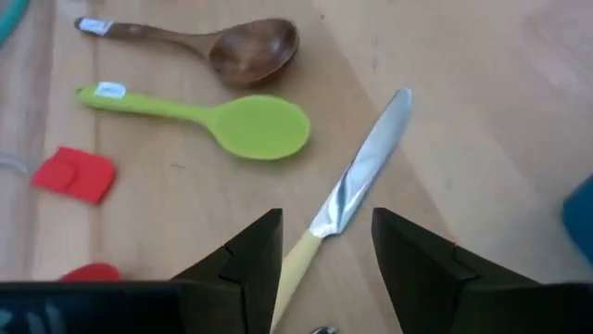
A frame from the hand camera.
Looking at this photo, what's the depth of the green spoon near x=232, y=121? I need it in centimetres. 18.5
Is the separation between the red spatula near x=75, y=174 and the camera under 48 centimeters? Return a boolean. true
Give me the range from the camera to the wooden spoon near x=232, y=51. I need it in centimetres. 21.5
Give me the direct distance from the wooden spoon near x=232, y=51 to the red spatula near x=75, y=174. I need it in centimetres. 13.7
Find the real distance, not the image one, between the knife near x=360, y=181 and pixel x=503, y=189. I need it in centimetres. 7.2
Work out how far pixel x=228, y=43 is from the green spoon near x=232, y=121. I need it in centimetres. 7.2
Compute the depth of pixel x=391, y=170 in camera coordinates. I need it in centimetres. 16.7
